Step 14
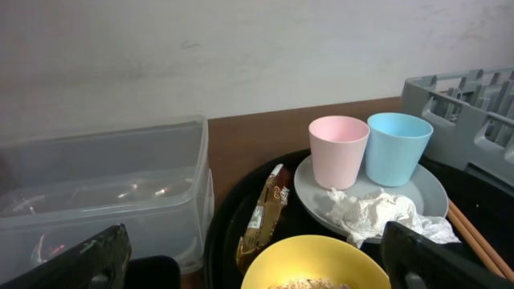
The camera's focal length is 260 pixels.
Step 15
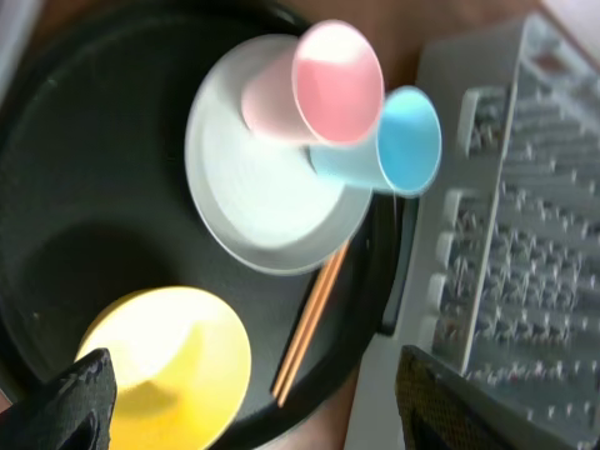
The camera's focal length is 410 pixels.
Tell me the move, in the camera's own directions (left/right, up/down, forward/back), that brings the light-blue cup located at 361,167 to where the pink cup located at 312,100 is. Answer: 4.2 cm to the left / 3.6 cm up / 4.3 cm back
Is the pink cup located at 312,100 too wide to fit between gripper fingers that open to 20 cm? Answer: no
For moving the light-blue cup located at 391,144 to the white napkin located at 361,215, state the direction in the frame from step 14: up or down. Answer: down
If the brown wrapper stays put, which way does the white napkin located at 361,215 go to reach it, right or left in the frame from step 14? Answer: left
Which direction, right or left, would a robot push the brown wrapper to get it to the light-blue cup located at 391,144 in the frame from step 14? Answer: right
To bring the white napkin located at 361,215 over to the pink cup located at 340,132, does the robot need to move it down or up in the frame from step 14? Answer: up
